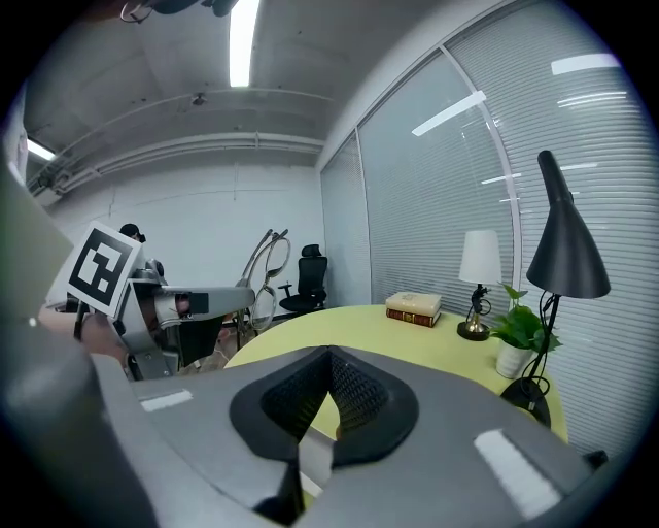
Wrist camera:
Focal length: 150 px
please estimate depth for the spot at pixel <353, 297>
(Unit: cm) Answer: 175.2 cm
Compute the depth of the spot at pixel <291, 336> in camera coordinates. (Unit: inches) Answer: 23.0 in
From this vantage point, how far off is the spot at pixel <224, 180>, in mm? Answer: 1973 mm
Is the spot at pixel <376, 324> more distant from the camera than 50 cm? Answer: yes
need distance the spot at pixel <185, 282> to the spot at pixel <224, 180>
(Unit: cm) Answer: 165.1 cm
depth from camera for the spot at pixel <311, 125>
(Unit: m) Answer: 2.162 m
